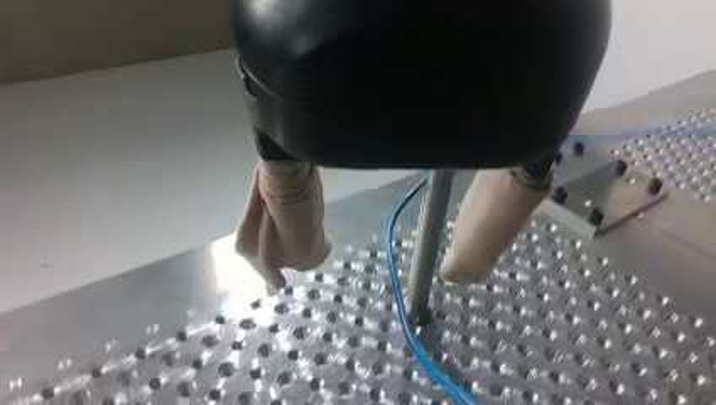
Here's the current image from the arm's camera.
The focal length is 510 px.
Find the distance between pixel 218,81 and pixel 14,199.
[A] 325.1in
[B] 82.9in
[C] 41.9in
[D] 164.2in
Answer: [C]
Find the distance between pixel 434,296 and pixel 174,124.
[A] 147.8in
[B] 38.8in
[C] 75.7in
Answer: [C]
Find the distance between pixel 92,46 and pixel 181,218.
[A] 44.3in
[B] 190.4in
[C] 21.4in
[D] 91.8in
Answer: [A]
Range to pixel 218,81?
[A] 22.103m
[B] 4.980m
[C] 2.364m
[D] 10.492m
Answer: [C]
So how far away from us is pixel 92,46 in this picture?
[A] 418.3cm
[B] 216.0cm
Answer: [B]
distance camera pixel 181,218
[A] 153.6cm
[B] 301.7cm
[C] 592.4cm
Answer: [A]
